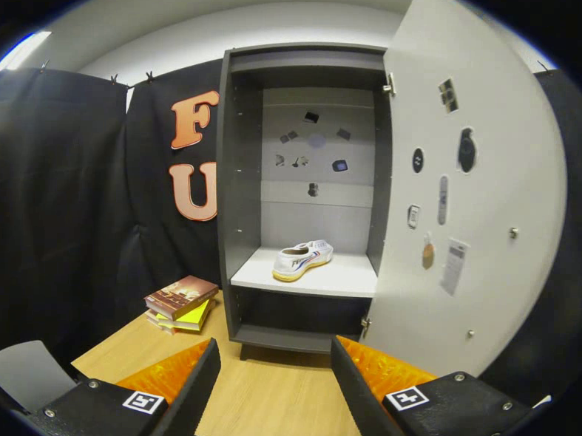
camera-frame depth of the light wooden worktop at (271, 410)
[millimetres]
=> 395 millimeters
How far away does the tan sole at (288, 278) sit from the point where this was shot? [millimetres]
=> 525 millimeters
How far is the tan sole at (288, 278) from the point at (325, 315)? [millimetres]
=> 251 millimeters
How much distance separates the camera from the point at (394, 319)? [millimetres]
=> 347 millimeters
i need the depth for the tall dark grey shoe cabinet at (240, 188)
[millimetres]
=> 586 millimeters
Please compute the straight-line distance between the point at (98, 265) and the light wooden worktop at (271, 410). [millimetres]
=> 1072 millimeters
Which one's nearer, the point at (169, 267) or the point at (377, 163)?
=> The point at (377, 163)
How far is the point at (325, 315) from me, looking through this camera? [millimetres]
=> 662 millimeters
